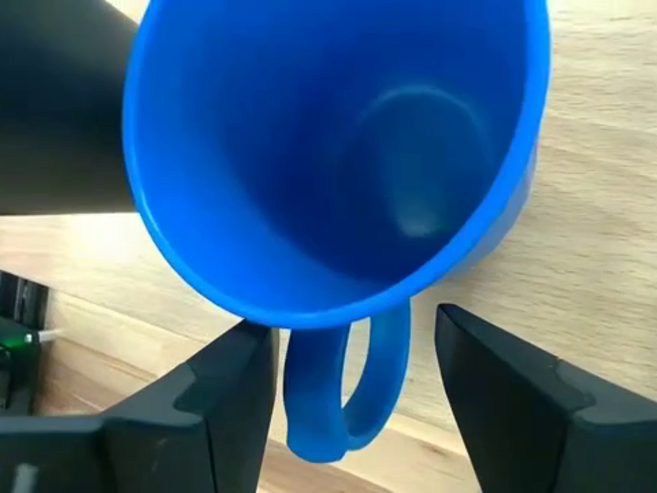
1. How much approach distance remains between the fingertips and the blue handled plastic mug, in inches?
2.1 inches
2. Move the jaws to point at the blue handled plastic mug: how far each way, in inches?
left: 0.3 inches, up: 1.8 inches
